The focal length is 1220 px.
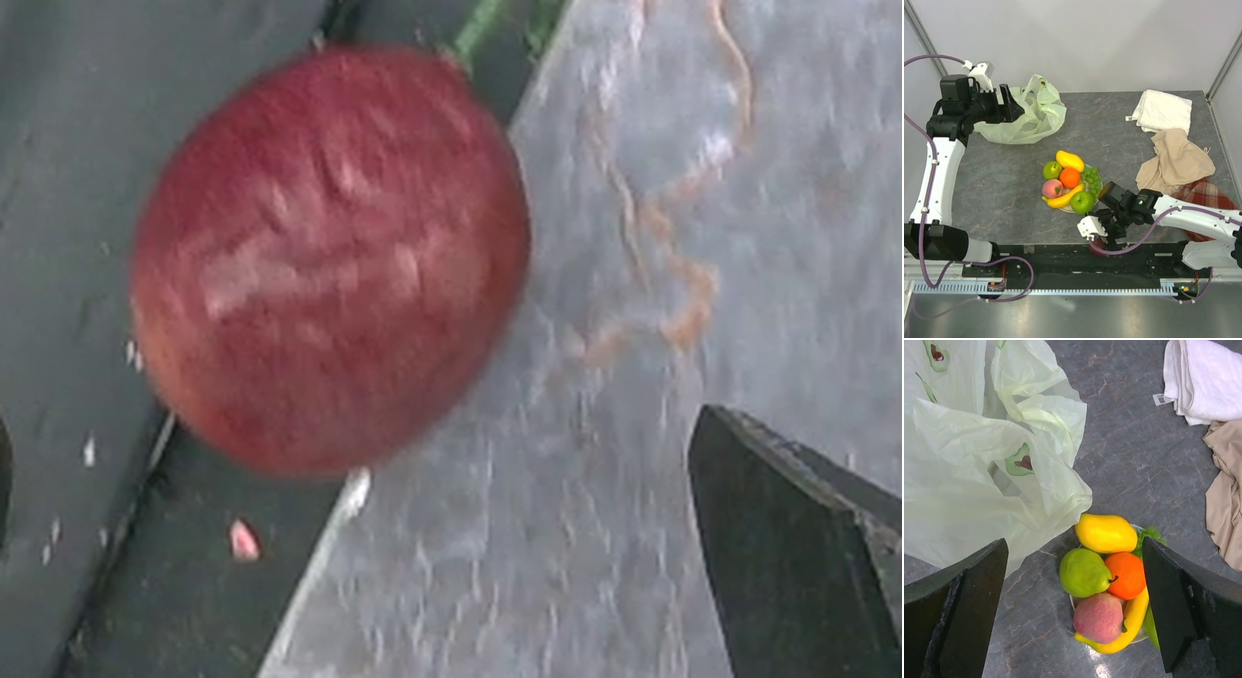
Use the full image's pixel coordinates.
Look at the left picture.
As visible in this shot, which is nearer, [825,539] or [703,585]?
[825,539]

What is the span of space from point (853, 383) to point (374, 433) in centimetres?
9.2

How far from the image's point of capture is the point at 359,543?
8.73 inches

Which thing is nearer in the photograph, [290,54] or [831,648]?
[831,648]

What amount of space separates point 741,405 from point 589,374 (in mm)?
27

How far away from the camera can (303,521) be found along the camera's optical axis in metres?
0.222

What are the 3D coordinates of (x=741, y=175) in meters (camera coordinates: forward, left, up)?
(0.207, -0.048, 0.028)

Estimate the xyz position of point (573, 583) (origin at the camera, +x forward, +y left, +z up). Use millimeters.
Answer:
(225, -22, -44)

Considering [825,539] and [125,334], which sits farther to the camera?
[125,334]

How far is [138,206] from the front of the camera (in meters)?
0.203

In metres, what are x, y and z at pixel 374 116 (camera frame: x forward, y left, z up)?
(0.168, 0.011, 0.031)

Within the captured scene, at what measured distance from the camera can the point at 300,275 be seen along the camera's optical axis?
0.162 metres

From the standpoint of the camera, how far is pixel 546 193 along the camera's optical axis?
207mm

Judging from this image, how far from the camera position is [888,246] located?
0.692ft

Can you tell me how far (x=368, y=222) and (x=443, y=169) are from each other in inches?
0.52

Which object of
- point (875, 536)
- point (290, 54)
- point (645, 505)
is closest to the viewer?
point (875, 536)

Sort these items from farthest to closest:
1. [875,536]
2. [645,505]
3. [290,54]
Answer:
[645,505]
[290,54]
[875,536]

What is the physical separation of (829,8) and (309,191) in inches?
3.75

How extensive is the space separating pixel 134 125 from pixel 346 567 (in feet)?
0.287

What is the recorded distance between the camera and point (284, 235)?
6.40 inches

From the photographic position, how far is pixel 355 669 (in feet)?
0.748

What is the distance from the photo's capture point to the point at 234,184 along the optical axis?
6.50 inches
